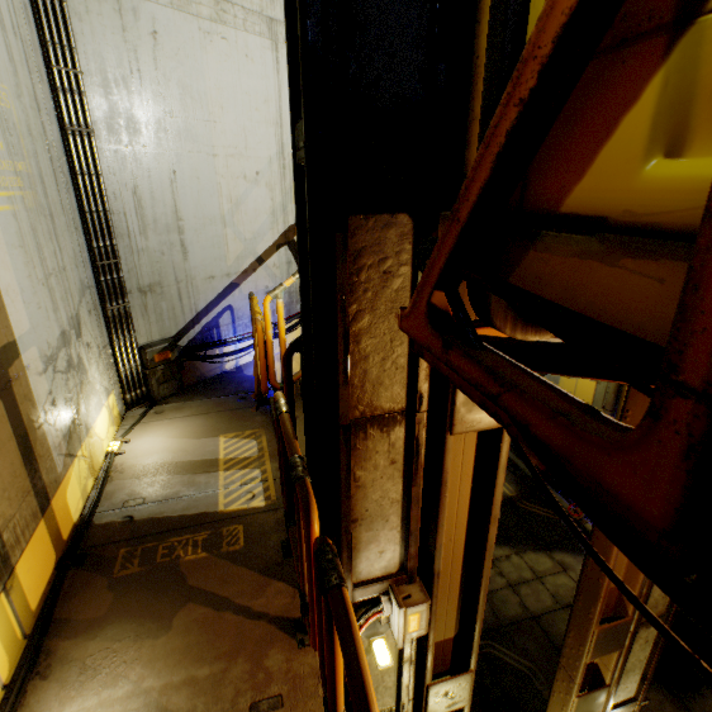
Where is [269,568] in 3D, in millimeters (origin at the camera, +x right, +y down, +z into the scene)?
(-696, 1666, 3255)

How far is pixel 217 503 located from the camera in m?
3.89

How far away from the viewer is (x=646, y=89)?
0.82 m

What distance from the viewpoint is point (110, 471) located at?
14.1 feet

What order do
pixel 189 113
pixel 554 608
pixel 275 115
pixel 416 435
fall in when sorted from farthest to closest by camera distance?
pixel 554 608 > pixel 275 115 > pixel 189 113 > pixel 416 435

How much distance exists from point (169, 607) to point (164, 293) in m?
3.93

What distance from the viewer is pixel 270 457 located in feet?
14.9

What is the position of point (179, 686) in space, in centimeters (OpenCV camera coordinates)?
(-108, 199, 250)

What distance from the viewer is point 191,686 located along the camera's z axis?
2504 mm

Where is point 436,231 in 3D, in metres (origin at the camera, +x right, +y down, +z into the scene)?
(0.42, -0.66, 2.12)

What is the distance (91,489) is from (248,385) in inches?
98.1

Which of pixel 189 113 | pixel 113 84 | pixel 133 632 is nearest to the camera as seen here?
pixel 133 632

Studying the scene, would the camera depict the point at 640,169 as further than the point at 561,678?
No

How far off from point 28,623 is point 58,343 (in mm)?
2185

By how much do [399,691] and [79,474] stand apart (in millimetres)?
3472

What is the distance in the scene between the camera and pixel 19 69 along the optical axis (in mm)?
3329

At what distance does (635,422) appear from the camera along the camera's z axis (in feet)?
10.9

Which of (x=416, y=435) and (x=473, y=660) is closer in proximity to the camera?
(x=416, y=435)

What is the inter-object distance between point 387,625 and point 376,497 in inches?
50.6

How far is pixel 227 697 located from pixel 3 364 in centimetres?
261

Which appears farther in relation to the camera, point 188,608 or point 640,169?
point 188,608

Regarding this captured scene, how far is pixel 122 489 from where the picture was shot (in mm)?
4043

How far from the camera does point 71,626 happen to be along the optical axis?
2805 millimetres
